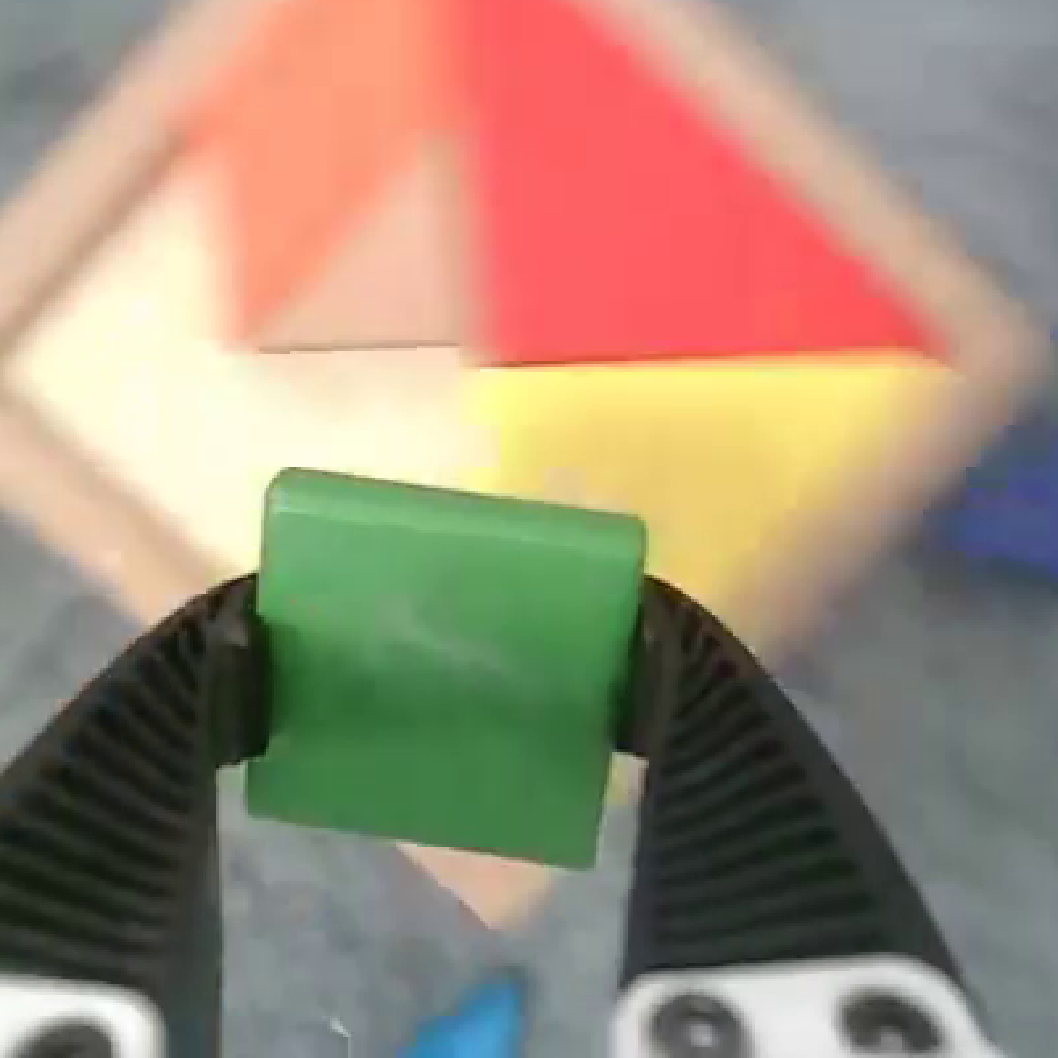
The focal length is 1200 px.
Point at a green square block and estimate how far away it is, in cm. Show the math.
Pixel: (449, 629)
Opposite edges: (271, 639), (617, 695)
Size in pixels = sqrt((617 - 271)^2 + (695 - 639)^2) = 351 px
Actual size: about 3.4 cm
Depth = focal length * actual size / size in pixels = 1200 * 3.4 / 351 = 11.6 cm
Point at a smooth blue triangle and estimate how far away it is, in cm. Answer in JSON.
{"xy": [492, 1019], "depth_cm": 18.4}
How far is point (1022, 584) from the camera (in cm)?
18.8
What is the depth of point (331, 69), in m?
0.167
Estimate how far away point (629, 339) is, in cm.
17.2
